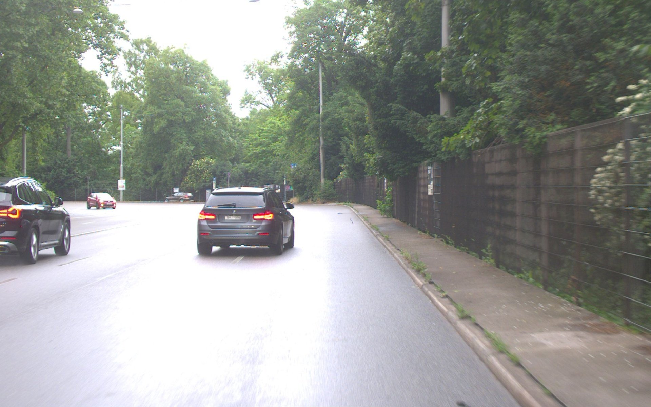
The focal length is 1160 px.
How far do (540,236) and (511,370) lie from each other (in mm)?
6662

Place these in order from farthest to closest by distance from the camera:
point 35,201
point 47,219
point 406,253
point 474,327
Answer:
point 406,253 → point 35,201 → point 47,219 → point 474,327

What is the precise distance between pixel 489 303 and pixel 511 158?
4.99m

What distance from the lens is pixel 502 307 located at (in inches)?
504

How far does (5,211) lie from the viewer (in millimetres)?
20626

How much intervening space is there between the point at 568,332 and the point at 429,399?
2783 millimetres

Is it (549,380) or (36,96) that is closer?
(549,380)

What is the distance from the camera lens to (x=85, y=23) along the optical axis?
71.0 m

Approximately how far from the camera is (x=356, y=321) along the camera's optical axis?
1278 centimetres

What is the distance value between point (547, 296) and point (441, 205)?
15.4 m

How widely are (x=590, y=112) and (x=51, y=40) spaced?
57184mm

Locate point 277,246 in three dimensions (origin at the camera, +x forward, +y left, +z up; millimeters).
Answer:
(23860, 934, -951)

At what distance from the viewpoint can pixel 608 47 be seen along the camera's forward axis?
49.9 ft

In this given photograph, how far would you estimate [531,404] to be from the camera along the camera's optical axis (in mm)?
7813

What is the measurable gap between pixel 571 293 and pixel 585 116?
91.1 inches

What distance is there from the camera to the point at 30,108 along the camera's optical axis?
245 feet

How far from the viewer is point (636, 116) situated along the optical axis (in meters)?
12.4

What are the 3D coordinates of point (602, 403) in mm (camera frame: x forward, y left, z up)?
(7254, -1743, -1268)

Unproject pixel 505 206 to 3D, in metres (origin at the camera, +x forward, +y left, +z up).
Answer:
(18.65, -2.92, -0.11)

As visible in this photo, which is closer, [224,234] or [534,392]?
[534,392]

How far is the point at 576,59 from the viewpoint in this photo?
1485cm

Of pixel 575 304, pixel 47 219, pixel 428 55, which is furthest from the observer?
pixel 428 55

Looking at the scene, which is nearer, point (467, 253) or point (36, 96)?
point (467, 253)
